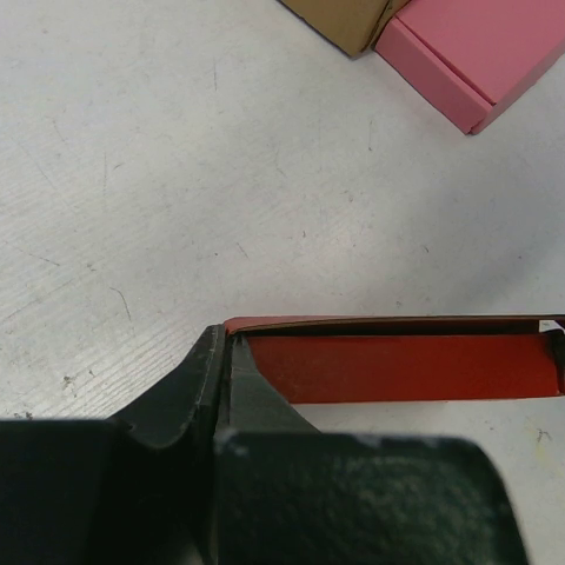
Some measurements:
Prompt: Pulling the small pink box seen at (472, 55) to centre it in the picture: is the leading edge its left or right side?
(A) left
(B) right
Response: A

Prompt: Swinging the camera left or right: which one points it more at the small pink box seen at (472, 55)?
(A) right
(B) left
Response: A

